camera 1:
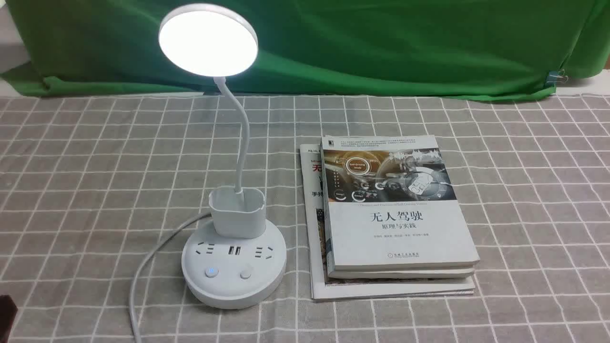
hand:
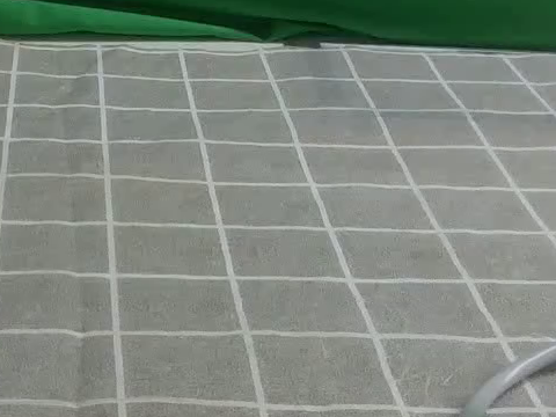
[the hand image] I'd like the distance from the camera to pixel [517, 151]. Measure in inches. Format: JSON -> {"answer_in": 20.6}
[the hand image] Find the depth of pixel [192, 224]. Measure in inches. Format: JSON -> {"answer_in": 17.3}
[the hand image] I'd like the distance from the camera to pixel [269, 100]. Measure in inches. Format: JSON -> {"answer_in": 21.5}
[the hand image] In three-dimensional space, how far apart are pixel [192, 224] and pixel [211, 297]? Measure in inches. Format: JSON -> {"answer_in": 2.0}
